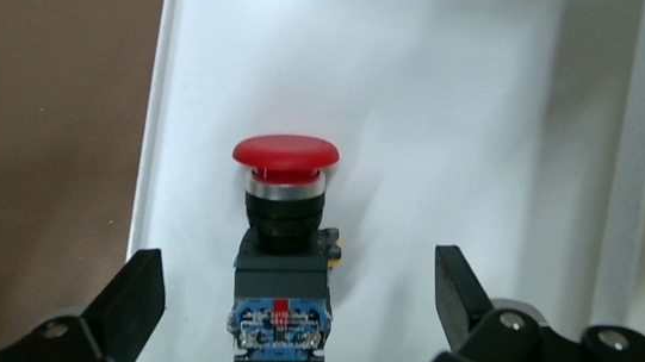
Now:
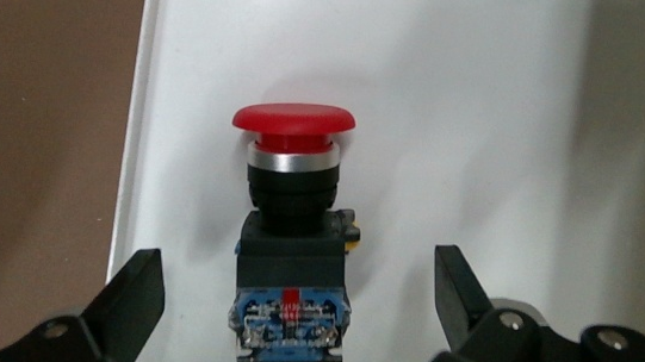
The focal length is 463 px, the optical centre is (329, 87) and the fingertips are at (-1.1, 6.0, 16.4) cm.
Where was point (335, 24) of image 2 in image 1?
[325, 63]
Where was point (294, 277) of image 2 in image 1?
[284, 289]
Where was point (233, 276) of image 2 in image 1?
[231, 287]
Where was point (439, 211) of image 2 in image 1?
[416, 227]
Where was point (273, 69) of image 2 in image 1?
[270, 103]
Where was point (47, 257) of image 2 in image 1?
[62, 256]
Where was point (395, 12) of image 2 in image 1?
[379, 52]
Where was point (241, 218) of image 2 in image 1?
[239, 235]
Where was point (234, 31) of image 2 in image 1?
[235, 70]
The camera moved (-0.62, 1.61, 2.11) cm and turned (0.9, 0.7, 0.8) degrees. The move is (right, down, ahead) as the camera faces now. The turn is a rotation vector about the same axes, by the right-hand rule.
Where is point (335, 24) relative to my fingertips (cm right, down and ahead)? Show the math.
In image 1: (325, 63)
Lens distortion: small
Corrected for the turn = (325, 63) rotated by (-0.9, -0.7, -0.8) degrees = (319, 70)
Disparity in y = 70 - 24 = 46 px
Pixels from centre = 70 - 87 = -17 px
Depth = (focal length * move down - pixels from centre * move ahead) / disparity = (463 * 1.61 - (-17) * 2.11) / 46 = (745.43 - (-35.87)) / 46 = 781.3 / 46 = 17.0 cm
Right of the camera = (x - centre x) * depth / focal length = (335 - 329) * 17.0 / 463 = 0.2 cm
Down from the camera = (y - centre y) * depth / focal length = (24 - 87) * 17.0 / 463 = -2.3 cm
From the fingertips = (right, down, depth) - fingertips = (0.2, -2.3, 17.0) - (-1.1, 6.0, 16.4) = (1.3, -8.3, 0.6) cm
Between the fingers? no
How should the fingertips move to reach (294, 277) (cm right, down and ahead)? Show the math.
In image 1: (284, 289)
Lens distortion: small
Corrected for the turn = (284, 289) rotated by (-0.9, -0.7, -0.8) degrees = (281, 299)
Disparity in y = 299 - 277 = 22 px
Pixels from centre = 299 - 87 = 212 px
Depth = (focal length * move down - pixels from centre * move ahead) / disparity = (463 * 1.61 - 212 * 2.11) / 22 = (745.43 - 447.32) / 22 = 298.11 / 22 = 13.6 cm
Right of the camera = (x - centre x) * depth / focal length = (294 - 329) * 13.6 / 463 = -1.0 cm
Down from the camera = (y - centre y) * depth / focal length = (277 - 87) * 13.6 / 463 = 5.6 cm
From the fingertips = (right, down, depth) - fingertips = (-1.0, 5.6, 13.6) - (-1.1, 6.0, 16.4) = (0.1, -0.4, -2.8) cm
Between the fingers? maybe
